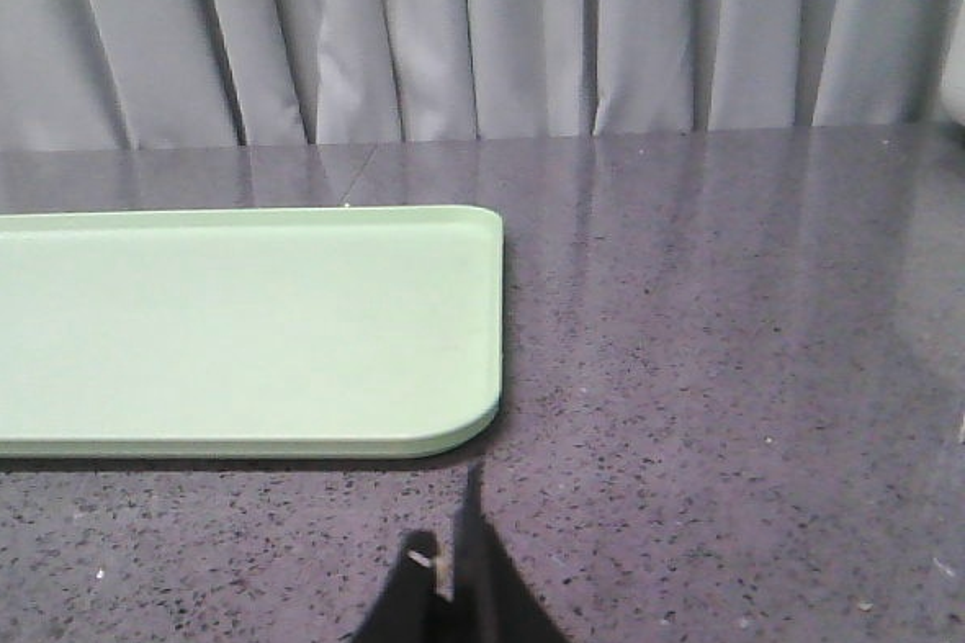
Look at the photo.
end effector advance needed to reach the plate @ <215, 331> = 26 centimeters
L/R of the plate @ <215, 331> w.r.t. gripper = Left
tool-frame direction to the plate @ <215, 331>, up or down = Down
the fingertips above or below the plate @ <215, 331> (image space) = Below
